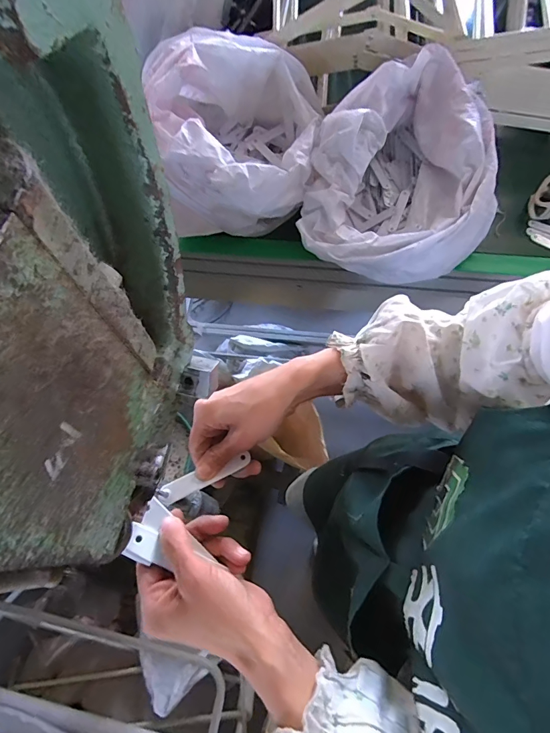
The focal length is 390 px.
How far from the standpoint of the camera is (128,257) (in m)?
0.197

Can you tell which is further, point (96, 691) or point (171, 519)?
point (96, 691)

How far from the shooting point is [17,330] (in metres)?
0.098

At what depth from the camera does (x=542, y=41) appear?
0.652 meters

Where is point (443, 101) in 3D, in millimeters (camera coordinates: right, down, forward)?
(292, -459, 670)

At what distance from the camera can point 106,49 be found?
122 millimetres

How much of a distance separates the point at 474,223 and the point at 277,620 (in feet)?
2.031

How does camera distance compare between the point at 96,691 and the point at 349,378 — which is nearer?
the point at 349,378

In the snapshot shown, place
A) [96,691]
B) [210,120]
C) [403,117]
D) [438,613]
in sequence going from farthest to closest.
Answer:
[96,691] → [210,120] → [403,117] → [438,613]

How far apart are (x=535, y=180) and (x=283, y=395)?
0.888 meters

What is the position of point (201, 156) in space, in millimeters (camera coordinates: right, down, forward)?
(-109, -314, 576)

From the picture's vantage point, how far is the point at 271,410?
32.9 centimetres

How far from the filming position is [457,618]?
22.5cm

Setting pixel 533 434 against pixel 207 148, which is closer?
pixel 533 434

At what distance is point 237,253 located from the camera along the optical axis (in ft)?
2.391

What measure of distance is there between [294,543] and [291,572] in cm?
7.9

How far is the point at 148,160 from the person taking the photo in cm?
15.7

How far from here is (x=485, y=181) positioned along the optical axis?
0.616 meters

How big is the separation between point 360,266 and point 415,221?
0.524 ft

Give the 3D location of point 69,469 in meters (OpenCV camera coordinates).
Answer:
(-0.068, 0.034, 0.128)

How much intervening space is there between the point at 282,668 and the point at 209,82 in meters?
0.772

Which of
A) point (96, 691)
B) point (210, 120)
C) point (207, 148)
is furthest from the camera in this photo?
point (96, 691)

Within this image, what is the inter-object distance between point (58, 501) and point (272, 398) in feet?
0.708
